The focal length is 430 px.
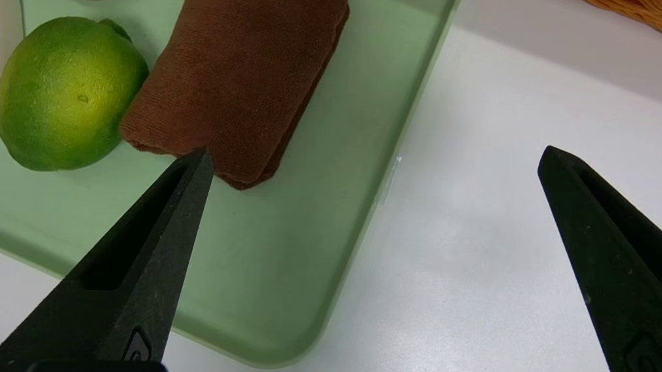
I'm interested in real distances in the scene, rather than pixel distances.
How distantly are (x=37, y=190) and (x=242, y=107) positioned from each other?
15.5cm

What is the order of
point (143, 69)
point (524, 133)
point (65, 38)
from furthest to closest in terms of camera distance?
point (524, 133)
point (143, 69)
point (65, 38)

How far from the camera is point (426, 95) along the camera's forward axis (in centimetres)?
25.2

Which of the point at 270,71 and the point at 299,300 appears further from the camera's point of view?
the point at 299,300

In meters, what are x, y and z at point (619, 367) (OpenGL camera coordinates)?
(0.054, -0.034, -0.079)

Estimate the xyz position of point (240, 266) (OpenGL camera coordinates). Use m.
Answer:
(-0.053, -0.047, -0.251)

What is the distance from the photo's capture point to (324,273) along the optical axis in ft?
0.813

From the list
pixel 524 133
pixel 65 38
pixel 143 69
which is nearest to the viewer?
pixel 65 38

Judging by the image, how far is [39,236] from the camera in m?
0.259

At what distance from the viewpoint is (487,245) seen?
0.245 metres

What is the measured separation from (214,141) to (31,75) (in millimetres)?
90

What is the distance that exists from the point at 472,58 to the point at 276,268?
0.170m

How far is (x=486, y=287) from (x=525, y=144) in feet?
0.285

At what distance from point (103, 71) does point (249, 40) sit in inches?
2.87

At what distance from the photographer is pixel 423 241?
24.7cm

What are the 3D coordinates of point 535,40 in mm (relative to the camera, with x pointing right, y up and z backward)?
(123, 87, -250)

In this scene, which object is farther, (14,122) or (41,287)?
(41,287)

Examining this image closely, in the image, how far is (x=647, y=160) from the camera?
0.796 ft

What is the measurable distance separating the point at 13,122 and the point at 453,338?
254mm

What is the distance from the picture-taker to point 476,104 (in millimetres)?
250

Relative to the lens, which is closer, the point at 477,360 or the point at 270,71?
the point at 270,71

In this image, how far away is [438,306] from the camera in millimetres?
245

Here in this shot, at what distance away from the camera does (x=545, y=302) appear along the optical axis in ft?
0.792
